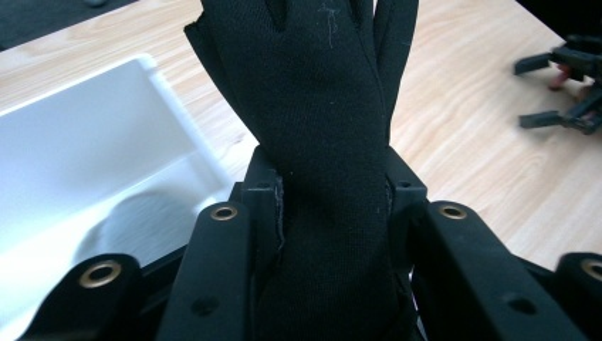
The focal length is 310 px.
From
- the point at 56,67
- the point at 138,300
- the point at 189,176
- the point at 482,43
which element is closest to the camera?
the point at 138,300

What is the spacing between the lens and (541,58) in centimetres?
41.4

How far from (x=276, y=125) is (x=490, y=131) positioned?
1.340ft

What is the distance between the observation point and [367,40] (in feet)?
0.28

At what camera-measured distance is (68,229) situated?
0.936 ft

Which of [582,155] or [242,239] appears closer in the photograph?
[242,239]

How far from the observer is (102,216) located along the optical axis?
0.29 m

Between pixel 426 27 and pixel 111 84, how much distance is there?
0.44 metres

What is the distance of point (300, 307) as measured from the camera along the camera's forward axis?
0.284 feet

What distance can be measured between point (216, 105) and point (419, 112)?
0.836 ft

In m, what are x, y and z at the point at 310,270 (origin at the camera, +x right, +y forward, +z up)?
(0.003, 0.086, -0.028)

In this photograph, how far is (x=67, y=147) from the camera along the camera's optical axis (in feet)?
0.72

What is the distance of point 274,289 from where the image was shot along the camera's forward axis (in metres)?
0.09

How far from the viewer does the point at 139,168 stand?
29.1cm

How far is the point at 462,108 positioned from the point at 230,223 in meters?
0.42

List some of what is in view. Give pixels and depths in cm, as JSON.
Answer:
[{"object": "black glove", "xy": [320, 107], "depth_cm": 8.4}]

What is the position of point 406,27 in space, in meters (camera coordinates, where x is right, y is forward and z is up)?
(0.034, 0.097, 0.045)
